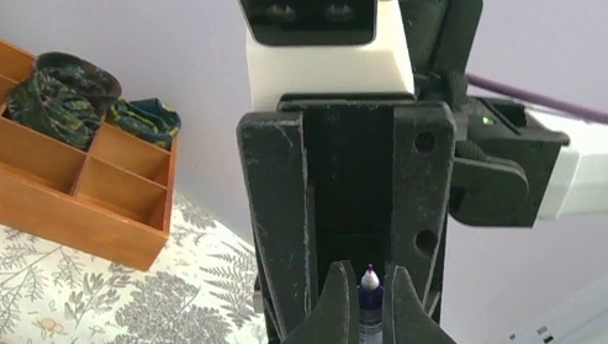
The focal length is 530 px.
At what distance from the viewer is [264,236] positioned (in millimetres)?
177

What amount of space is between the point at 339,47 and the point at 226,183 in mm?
607

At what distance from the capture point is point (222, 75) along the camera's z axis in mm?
746

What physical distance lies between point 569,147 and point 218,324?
39.1 cm

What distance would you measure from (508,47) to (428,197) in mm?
543

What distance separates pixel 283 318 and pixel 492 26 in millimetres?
575

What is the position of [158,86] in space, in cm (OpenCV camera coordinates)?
(-19.4, -11.4, 77.1)

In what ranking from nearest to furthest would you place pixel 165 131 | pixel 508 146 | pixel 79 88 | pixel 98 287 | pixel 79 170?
pixel 508 146
pixel 98 287
pixel 79 170
pixel 79 88
pixel 165 131

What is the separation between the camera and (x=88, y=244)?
1.714 feet

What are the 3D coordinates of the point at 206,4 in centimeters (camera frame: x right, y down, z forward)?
(-12.2, -21.7, 73.2)

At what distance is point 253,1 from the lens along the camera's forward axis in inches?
6.67

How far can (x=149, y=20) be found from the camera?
756mm

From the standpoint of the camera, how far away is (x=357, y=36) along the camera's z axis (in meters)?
0.180

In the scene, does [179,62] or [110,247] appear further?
[179,62]

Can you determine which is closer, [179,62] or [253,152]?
[253,152]

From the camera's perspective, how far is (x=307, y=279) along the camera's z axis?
0.573 ft

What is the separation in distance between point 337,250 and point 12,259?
0.373m

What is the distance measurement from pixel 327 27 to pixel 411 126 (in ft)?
0.140

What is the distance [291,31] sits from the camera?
18.2 centimetres

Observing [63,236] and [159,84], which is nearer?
[63,236]

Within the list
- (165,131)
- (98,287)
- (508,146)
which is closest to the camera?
(508,146)

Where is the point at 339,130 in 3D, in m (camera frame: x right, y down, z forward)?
(0.013, -0.014, 0.184)

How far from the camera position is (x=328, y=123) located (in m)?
0.184
